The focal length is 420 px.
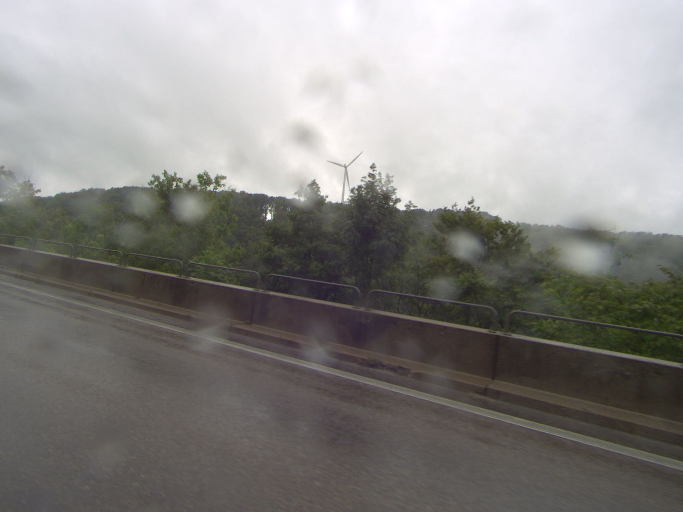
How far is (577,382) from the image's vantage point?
6251mm

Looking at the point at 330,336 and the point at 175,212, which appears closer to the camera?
the point at 330,336

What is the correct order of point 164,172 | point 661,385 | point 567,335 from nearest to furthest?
point 661,385 → point 567,335 → point 164,172

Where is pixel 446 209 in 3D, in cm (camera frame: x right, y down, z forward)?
(423, -181, 1733)

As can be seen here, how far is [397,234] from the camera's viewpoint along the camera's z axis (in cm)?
1331

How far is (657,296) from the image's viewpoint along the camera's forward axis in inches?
426

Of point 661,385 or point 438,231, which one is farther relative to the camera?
point 438,231

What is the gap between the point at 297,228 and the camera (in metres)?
16.6

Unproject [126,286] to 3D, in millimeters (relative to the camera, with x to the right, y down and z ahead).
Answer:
(-5835, 798, 11148)

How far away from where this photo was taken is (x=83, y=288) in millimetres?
11446

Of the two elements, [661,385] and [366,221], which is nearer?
[661,385]

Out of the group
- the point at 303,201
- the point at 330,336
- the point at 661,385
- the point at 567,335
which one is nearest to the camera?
the point at 661,385

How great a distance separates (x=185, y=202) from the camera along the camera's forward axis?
20.2 metres

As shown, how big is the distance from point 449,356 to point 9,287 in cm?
1081

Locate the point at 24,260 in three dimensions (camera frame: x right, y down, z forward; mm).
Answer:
(-10749, 146, 13757)

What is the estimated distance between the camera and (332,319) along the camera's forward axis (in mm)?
8173

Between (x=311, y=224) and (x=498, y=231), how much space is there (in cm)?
689

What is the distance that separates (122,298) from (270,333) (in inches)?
191

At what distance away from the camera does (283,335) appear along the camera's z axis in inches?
329

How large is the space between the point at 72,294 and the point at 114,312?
2.67 m

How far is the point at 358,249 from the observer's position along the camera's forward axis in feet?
42.6

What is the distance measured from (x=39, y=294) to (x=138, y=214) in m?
13.3

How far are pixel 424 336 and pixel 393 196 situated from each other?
286 inches
